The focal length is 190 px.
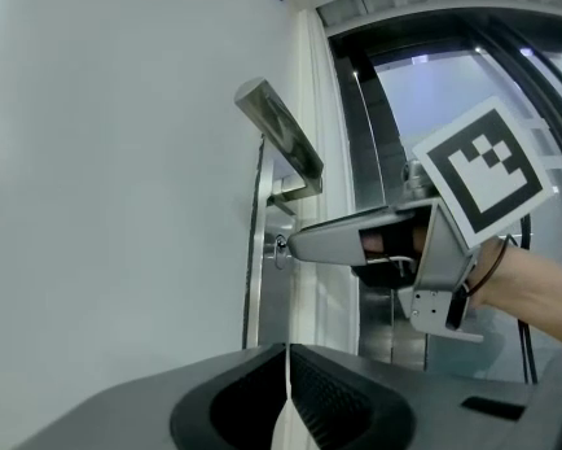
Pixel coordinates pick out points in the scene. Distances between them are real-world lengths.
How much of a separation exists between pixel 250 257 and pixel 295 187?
87mm

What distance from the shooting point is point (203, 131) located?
0.159m

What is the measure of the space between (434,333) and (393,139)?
83.4 cm

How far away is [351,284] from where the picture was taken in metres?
0.295

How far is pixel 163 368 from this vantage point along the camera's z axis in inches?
3.68

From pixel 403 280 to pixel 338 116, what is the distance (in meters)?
0.425

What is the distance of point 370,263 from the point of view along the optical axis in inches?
5.36

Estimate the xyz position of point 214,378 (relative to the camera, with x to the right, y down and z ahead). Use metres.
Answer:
(-0.026, 0.058, 0.060)

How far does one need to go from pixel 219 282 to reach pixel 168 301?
4.4 centimetres

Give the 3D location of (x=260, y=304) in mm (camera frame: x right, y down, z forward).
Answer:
(-19, 72, 169)

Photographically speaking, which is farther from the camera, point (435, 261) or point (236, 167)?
point (236, 167)

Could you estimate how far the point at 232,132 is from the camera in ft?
0.624

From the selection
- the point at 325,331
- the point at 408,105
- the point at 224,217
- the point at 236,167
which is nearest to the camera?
the point at 224,217

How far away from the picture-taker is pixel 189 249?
13.2cm

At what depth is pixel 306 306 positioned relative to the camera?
22.2cm

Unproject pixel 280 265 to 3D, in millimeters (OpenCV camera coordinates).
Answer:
(-1, 42, 203)

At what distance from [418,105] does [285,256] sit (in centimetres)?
98.4

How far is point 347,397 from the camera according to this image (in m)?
0.054

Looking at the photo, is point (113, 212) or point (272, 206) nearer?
point (113, 212)

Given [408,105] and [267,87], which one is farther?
[408,105]

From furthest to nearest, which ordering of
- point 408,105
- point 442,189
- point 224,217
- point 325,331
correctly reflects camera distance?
point 408,105 > point 325,331 > point 224,217 > point 442,189

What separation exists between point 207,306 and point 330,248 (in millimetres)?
106

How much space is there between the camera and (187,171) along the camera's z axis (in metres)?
0.141
